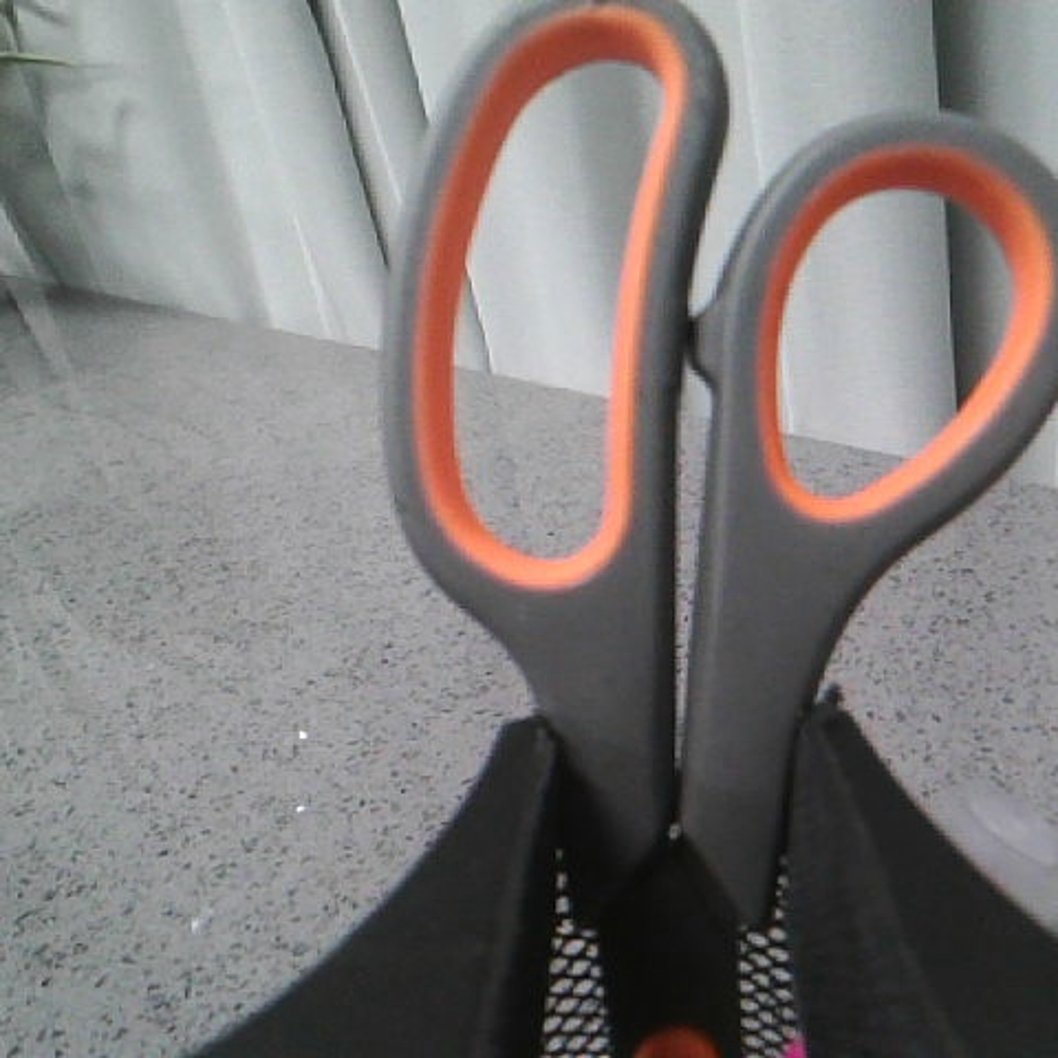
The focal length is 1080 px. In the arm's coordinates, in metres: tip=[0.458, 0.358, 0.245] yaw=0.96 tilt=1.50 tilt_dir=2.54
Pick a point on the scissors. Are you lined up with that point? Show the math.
Scissors: at (666, 847)
Going straight down, the gripper lands at: (685, 799)
Offset right in the image ≈ -0.002 m
Offset up in the image ≈ -0.013 m
Image right, in the arm's axes = (cos(yaw), sin(yaw)) = (cos(0.96), sin(0.96)) = (0.574, 0.819)
Image up, in the arm's axes = (-sin(yaw), cos(yaw)) = (-0.819, 0.574)
Move = offset right * image right + offset up * image up = -0.002 * (0.574, 0.819) + (-0.013) * (-0.819, 0.574) = (0.009, -0.009) m
Target = tip + move = (0.458, 0.358) + (0.009, -0.009) = (0.467, 0.349) m
Distance to move = sqrt(0.009^2 + (-0.009)^2) = 0.013 m
Lined up (within 0.02 m)? 0.013 < 0.02, so yes
